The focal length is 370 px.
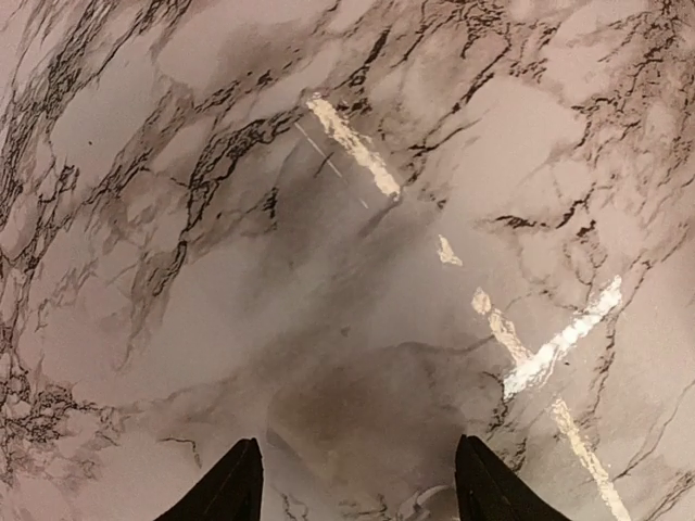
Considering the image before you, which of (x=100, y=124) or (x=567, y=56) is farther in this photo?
(x=100, y=124)

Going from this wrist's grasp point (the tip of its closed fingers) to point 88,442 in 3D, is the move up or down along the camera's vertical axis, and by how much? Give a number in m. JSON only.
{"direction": "down", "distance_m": 0.021}

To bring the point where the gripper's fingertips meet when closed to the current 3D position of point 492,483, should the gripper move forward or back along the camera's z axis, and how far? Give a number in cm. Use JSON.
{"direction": "back", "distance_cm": 2.7}

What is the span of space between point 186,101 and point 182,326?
0.07 meters

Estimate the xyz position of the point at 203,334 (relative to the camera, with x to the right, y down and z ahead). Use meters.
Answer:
(-0.045, 0.020, 0.101)

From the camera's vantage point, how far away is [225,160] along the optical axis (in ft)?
0.31

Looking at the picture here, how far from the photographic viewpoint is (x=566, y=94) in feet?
0.27

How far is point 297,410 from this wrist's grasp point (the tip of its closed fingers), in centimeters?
2.2

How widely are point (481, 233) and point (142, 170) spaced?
10.1cm

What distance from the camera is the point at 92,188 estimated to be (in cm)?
10.3

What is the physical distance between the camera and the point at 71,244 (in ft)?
0.35

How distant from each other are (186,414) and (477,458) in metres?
0.09

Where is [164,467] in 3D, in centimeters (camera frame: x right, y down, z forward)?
(-7.0, 7.4, 11.0)

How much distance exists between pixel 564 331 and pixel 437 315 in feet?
0.12

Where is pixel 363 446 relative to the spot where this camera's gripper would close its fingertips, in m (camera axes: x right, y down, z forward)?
(0.002, -0.001, 0.005)

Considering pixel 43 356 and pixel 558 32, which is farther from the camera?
pixel 43 356

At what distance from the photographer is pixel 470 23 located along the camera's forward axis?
0.272ft

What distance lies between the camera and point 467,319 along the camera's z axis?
91 mm

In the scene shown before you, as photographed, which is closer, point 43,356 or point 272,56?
point 272,56

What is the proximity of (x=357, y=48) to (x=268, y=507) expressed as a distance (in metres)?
0.15

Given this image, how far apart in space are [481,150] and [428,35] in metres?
0.04

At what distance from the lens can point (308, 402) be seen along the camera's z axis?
9.9 cm

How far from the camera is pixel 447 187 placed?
89 millimetres

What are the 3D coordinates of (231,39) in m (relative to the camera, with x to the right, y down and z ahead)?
(-0.037, -0.069, 0.092)

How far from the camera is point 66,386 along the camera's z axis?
4.48 inches
